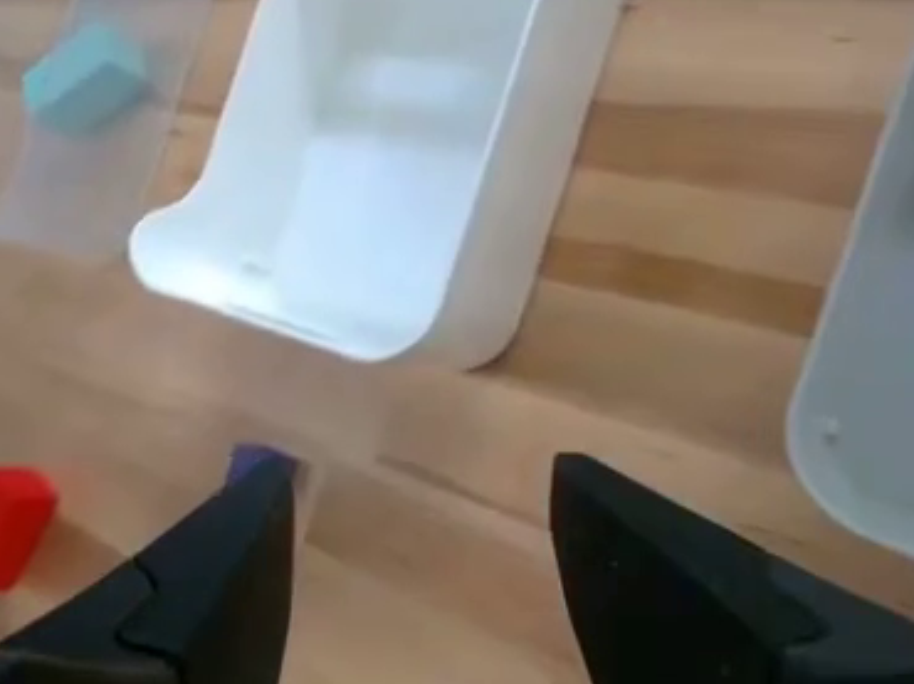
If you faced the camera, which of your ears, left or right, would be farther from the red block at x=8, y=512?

left

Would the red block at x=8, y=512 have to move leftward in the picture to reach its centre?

no

